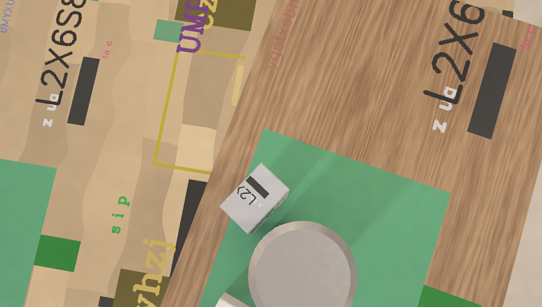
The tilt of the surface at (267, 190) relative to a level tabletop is 0°.
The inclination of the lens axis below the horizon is 81°.
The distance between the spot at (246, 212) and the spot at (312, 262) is 71mm.
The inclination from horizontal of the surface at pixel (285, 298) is 0°.
